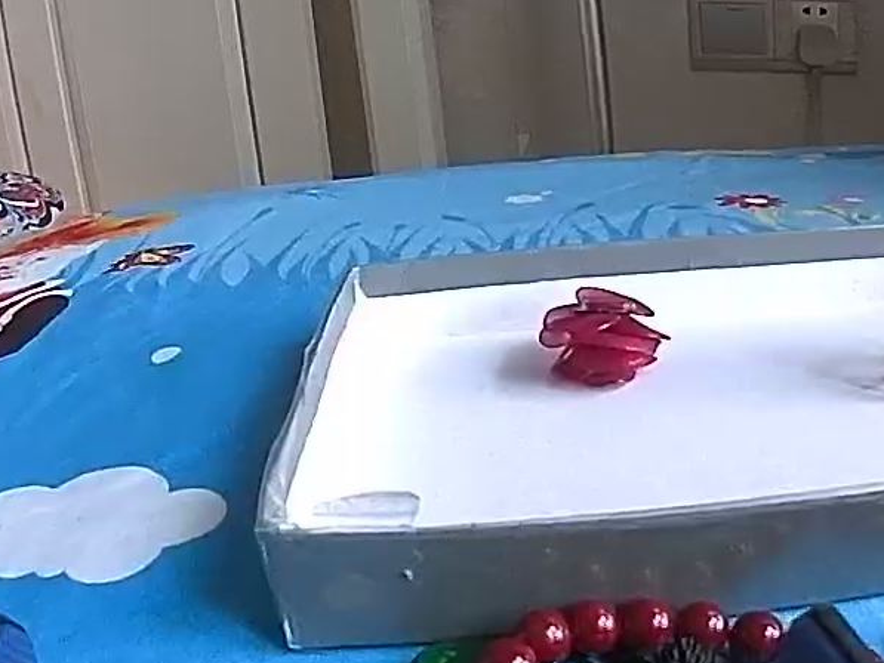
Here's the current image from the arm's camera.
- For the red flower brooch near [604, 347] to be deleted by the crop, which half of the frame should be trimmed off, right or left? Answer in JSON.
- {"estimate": "right"}
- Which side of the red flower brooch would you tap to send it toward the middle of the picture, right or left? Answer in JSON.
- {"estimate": "right"}
